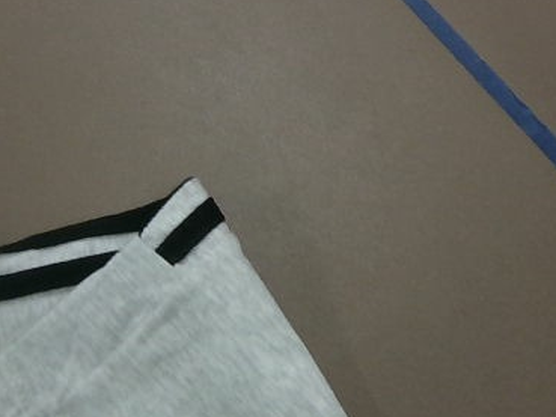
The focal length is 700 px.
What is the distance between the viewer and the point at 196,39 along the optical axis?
14.24 inches

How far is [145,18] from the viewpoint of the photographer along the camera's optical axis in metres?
0.372

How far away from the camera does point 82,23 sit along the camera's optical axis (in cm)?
37.5

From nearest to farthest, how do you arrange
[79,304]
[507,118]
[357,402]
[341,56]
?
[357,402] → [79,304] → [507,118] → [341,56]

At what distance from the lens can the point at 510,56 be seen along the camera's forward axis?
337 mm

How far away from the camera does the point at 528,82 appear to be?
1.082ft

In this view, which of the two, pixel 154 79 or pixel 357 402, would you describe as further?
pixel 154 79

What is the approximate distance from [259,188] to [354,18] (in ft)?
0.352

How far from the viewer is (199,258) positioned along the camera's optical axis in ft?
0.984

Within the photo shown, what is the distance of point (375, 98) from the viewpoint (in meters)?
0.335

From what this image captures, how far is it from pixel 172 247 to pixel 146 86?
0.095 meters

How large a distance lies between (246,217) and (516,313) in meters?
0.124

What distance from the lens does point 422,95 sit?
13.11 inches

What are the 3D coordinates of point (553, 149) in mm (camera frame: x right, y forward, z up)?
(126, 313, 27)

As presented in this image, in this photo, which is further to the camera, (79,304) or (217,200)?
(217,200)

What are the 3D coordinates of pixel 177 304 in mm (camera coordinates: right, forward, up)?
(-42, 298, -41)

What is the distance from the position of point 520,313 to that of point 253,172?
13.3 cm

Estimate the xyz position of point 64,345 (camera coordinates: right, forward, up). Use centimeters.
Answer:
(-8.9, 29.7, -5.7)

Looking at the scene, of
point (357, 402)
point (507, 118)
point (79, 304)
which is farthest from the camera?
point (507, 118)

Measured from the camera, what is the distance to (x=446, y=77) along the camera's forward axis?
0.336 metres

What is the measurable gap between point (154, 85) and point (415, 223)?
0.149 meters

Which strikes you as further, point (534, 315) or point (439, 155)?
point (439, 155)

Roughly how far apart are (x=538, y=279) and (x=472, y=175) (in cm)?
5.5
